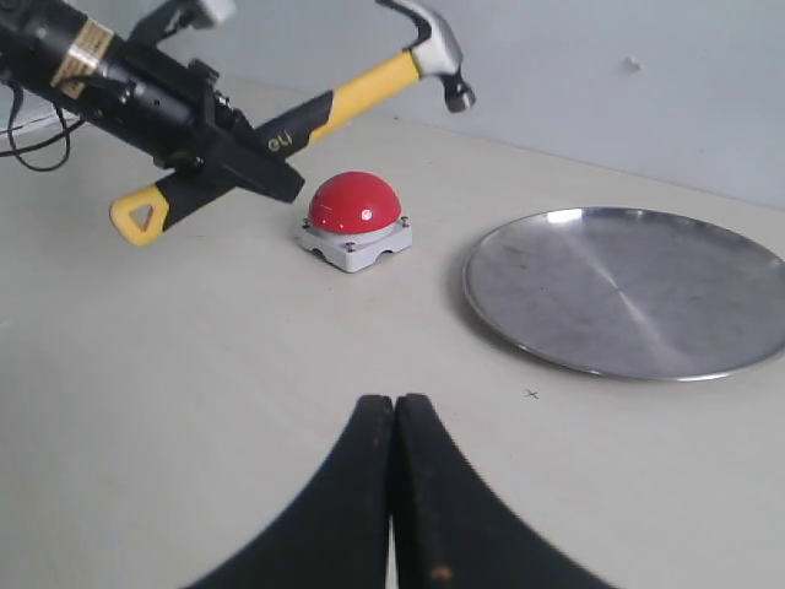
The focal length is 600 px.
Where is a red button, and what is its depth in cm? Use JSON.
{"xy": [356, 203], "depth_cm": 56.1}
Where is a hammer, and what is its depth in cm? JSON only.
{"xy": [176, 196], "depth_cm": 44.6}
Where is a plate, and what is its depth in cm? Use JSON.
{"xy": [626, 293], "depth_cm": 50.2}
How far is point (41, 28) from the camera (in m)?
0.364
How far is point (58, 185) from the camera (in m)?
0.839
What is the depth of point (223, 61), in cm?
133.7
